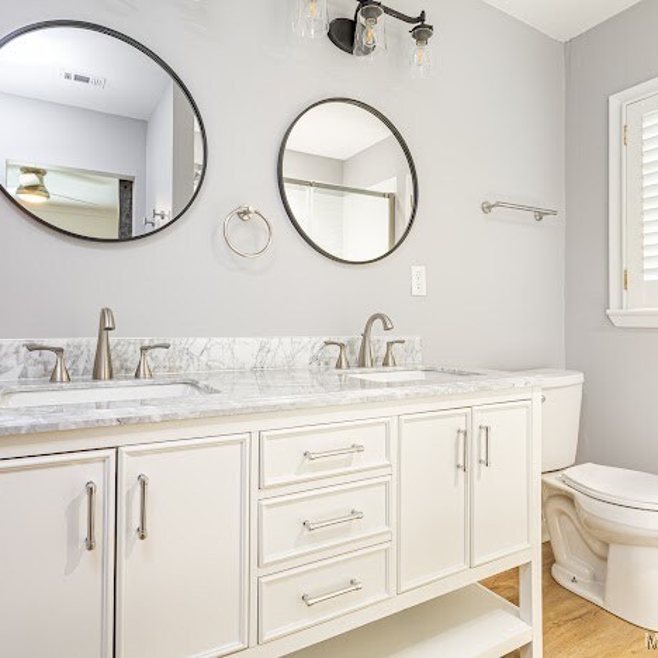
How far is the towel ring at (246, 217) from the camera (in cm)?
164.0
